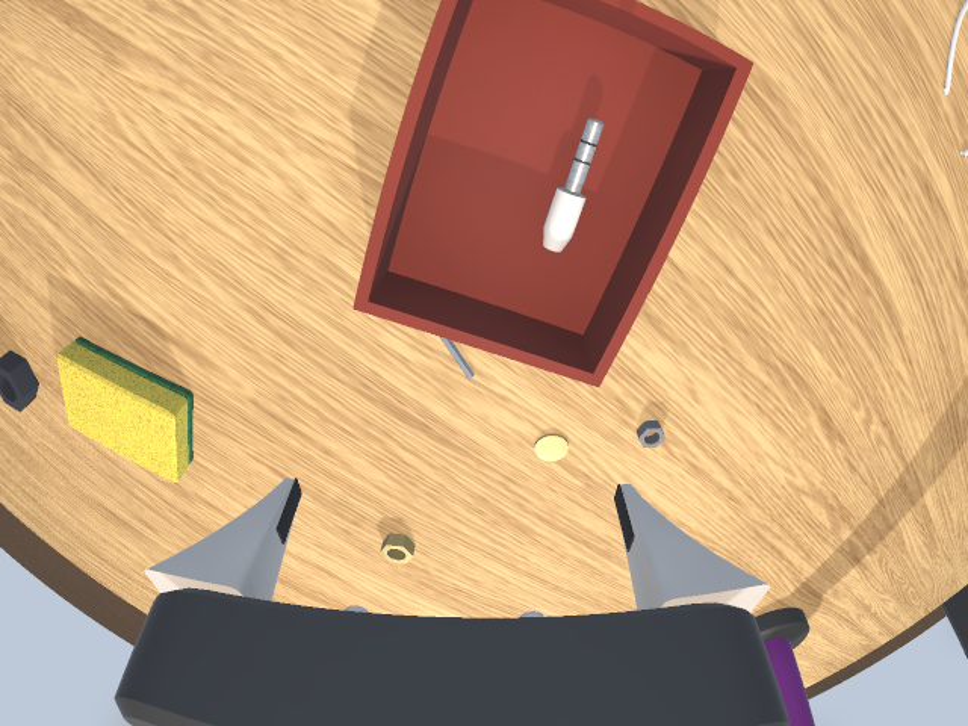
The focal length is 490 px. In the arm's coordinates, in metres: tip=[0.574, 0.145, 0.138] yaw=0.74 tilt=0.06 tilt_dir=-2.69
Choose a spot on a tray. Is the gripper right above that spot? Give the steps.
Tray: pixel (519, 162)
Going straight down, the gripper lands at: (477, 331)
Offset right in the image ~ 0.016 m
Offset up in the image ~ 0.077 m
Image right, in the arm's axes = (cos(yaw), sin(yaw)) = (cos(0.74), sin(0.74)) = (0.738, 0.674)
Image up, in the arm's axes = (-sin(yaw), cos(yaw)) = (-0.674, 0.738)
Move = offset right * image right + offset up * image up = 0.016 * (0.738, 0.674) + 0.077 * (-0.674, 0.738) = (-0.040, 0.068) m
Target = tip + move = (0.574, 0.145) + (-0.040, 0.068) = (0.534, 0.213) m
Distance to move = sqrt((-0.040)**2 + 0.068**2) = 0.079 m
Lined up (within 0.02 m)? 0.079 >= 0.02, so no
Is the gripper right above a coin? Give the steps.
Coin: pixel (551, 446)
Going straight down, the gripper lands at: (477, 331)
Offset right in the image ~ 0.039 m
Offset up in the image ~ -0.064 m
Image right, in the arm's axes = (cos(yaw), sin(yaw)) = (cos(0.74), sin(0.74)) = (0.738, 0.674)
Image up, in the arm's axes = (-sin(yaw), cos(yaw)) = (-0.674, 0.738)
Move = offset right * image right + offset up * image up = 0.039 * (0.738, 0.674) + (-0.064) * (-0.674, 0.738) = (0.072, -0.021) m
Target = tip + move = (0.574, 0.145) + (0.072, -0.021) = (0.646, 0.124) m
Distance to move = sqrt(0.072**2 + (-0.021)**2) = 0.075 m
Lined up (within 0.02 m)? 0.075 >= 0.02, so no
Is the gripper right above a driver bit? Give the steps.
Driver bit: pixel (457, 357)
Going straight down, the gripper lands at: (477, 331)
Offset right in the image ~ -0.009 m
Offset up in the image ~ -0.012 m
Image right, in the arm's axes = (cos(yaw), sin(yaw)) = (cos(0.74), sin(0.74)) = (0.738, 0.674)
Image up, in the arm's axes = (-sin(yaw), cos(yaw)) = (-0.674, 0.738)
Move = offset right * image right + offset up * image up = -0.009 * (0.738, 0.674) + (-0.012) * (-0.674, 0.738) = (0.001, -0.015) m
Target = tip + move = (0.574, 0.145) + (0.001, -0.015) = (0.575, 0.130) m
Distance to move = sqrt(0.001**2 + (-0.015)**2) = 0.015 m
Lined up (within 0.02 m)? 0.015 < 0.02, so yes
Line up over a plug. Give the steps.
Plug: pixel (570, 192)
Going straight down, the gripper lands at: (477, 331)
Offset right in the image ~ 0.036 m
Offset up in the image ~ 0.067 m
Image right, in the arm's axes = (cos(yaw), sin(yaw)) = (cos(0.74), sin(0.74)) = (0.738, 0.674)
Image up, in the arm's axes = (-sin(yaw), cos(yaw)) = (-0.674, 0.738)
Move = offset right * image right + offset up * image up = 0.036 * (0.738, 0.674) + 0.067 * (-0.674, 0.738) = (-0.019, 0.074) m
Target = tip + move = (0.574, 0.145) + (-0.019, 0.074) = (0.555, 0.219) m
Distance to move = sqrt((-0.019)**2 + 0.074**2) = 0.076 m
Lined up before the move (within 0.02 m)? 0.076 >= 0.02, so no
